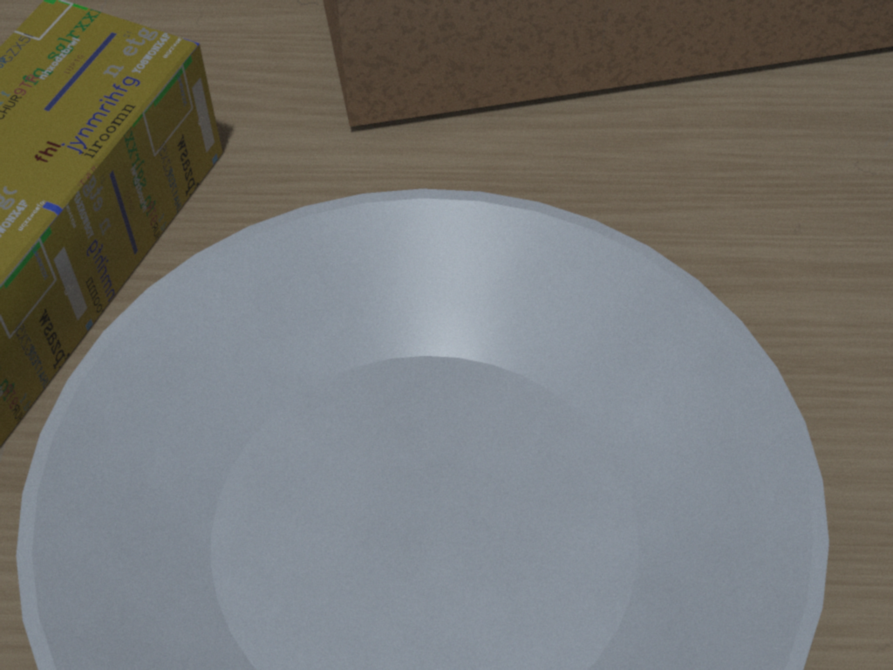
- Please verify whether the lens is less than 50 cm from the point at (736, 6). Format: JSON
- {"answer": true}
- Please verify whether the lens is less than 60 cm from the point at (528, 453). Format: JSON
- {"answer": true}
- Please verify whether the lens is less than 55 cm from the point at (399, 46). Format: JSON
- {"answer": true}
